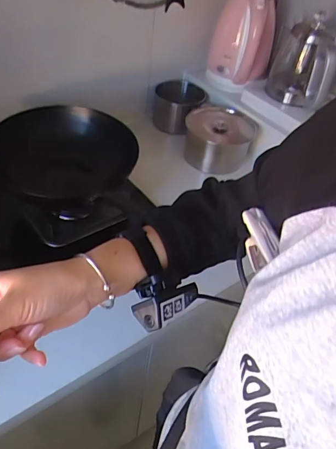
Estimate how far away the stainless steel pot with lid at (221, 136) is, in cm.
103.4
